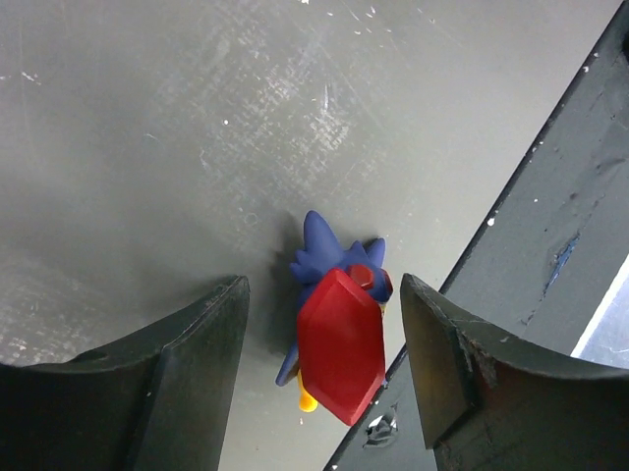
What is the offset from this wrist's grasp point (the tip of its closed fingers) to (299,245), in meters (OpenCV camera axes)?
(-0.009, -0.015, 0.011)

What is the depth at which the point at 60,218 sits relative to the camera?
0.123m

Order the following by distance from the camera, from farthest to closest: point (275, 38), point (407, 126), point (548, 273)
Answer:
point (548, 273) → point (407, 126) → point (275, 38)

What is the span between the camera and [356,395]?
5.03 inches

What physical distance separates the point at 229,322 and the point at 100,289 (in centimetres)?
4.9

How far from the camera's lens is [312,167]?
156mm

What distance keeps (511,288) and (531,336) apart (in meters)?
0.037

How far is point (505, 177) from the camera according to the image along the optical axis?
20.3cm

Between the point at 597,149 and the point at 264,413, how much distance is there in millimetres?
235

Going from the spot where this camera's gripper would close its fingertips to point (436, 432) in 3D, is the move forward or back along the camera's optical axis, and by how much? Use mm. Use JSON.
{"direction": "back", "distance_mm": 48}

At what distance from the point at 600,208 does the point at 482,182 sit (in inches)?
3.78

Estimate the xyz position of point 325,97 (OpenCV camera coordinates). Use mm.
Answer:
(3, -55, 153)

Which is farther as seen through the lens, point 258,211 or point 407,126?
point 407,126

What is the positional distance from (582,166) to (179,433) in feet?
0.805

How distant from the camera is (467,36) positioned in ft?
0.578

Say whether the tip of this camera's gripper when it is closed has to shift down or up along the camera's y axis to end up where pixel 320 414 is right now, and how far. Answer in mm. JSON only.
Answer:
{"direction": "down", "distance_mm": 66}

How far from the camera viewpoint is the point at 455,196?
191 millimetres

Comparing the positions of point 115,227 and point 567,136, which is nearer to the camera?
point 115,227

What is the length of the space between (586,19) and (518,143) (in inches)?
3.11

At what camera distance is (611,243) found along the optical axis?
0.242 m

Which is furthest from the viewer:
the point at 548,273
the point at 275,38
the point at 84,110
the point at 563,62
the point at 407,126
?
the point at 548,273

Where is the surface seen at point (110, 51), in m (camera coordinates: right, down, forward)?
(-0.066, -0.059, 0.121)

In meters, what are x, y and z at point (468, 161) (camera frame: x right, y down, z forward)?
(0.074, -0.037, 0.190)

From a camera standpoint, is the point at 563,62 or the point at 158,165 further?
the point at 563,62

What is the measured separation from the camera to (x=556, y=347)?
0.239 metres

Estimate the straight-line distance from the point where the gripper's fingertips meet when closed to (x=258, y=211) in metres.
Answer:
0.038

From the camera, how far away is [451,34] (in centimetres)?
17.2
